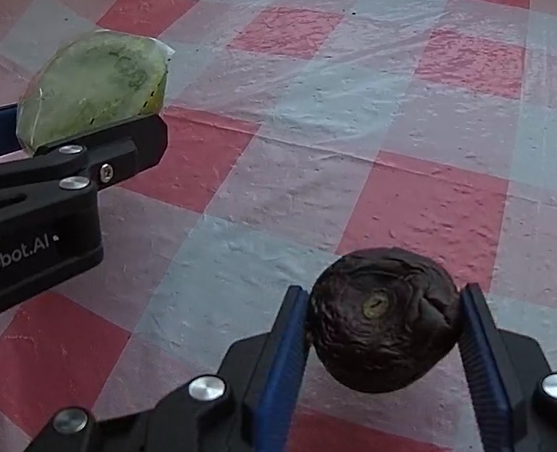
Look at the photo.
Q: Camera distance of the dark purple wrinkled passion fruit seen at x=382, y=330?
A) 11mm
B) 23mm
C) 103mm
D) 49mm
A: C
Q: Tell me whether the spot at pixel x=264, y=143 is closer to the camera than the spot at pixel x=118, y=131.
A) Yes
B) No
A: B
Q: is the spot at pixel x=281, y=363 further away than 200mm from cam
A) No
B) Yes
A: A
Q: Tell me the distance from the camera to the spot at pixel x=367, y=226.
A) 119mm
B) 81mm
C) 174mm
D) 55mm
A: C
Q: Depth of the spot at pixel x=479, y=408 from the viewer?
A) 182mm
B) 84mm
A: B
